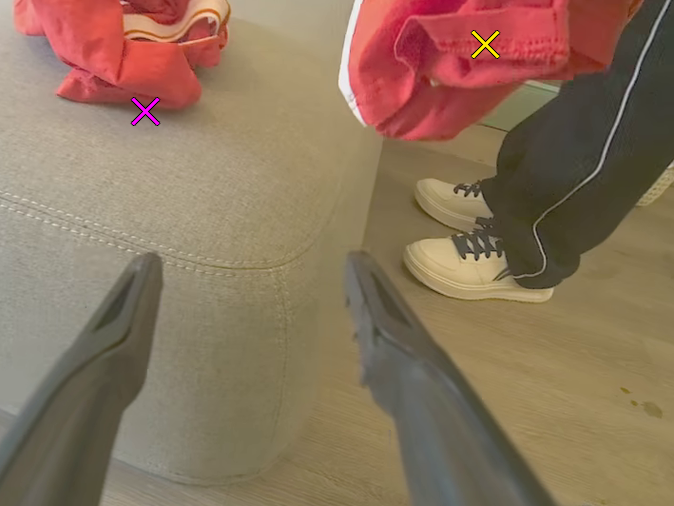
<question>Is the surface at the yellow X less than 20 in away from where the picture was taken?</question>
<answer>Yes</answer>
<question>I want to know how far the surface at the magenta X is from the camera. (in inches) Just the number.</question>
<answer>13</answer>
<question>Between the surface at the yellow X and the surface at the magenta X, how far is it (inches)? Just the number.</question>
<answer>10</answer>
